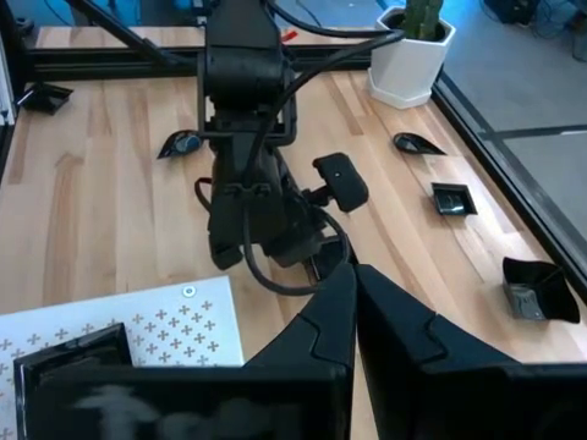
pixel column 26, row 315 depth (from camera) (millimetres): 287
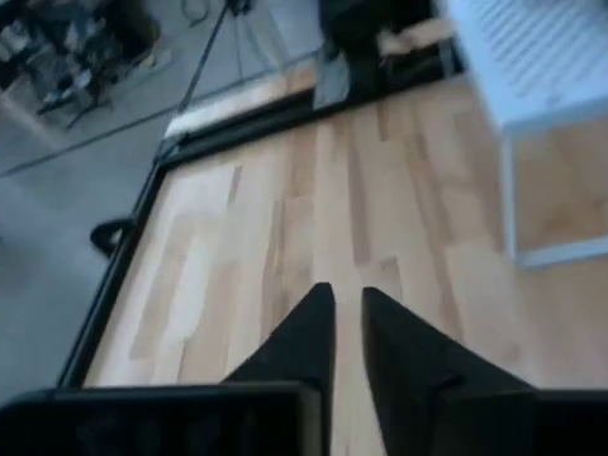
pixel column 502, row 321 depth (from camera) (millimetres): 318
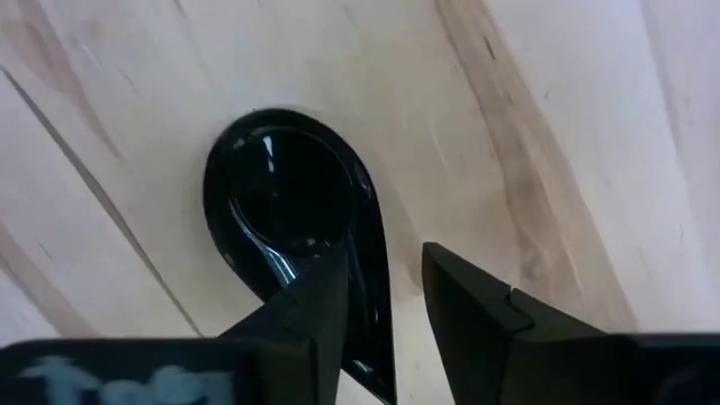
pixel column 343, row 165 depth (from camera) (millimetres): 113
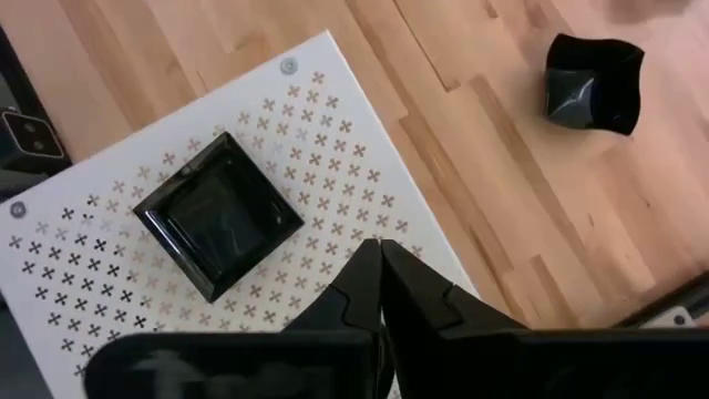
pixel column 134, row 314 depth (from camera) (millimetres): 197
